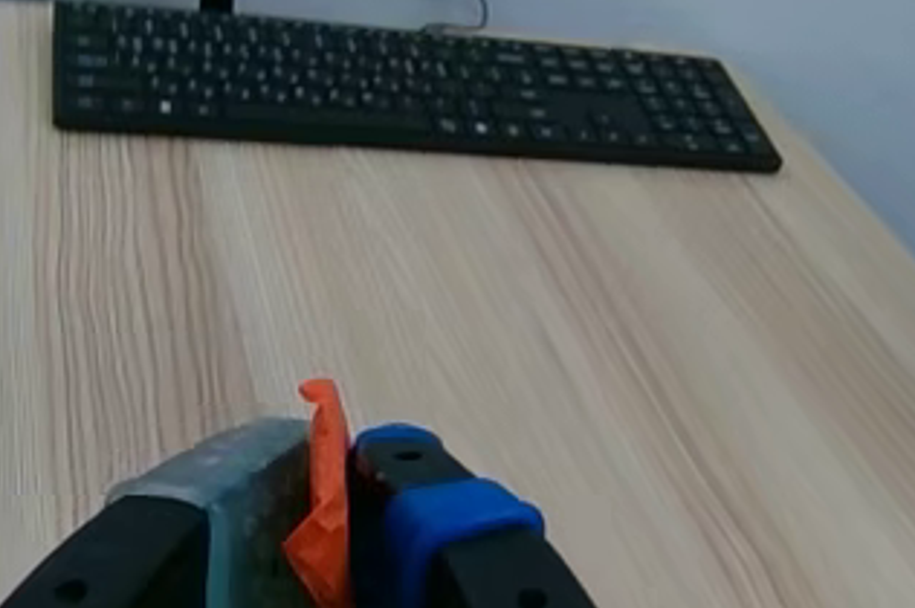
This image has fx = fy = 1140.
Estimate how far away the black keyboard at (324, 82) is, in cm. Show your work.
Real size ≈ 41.3 cm
Endpoints: (52, 65), (749, 109)
Size in the image = √((749 − 52)² + (109 − 65)²) = 698 px
Depth = focal length × real size / size in the image = 1140 × 41.3 / 698 = 67.5 cm
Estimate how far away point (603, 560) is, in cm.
42.9
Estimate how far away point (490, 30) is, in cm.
86.7
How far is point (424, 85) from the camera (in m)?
0.649
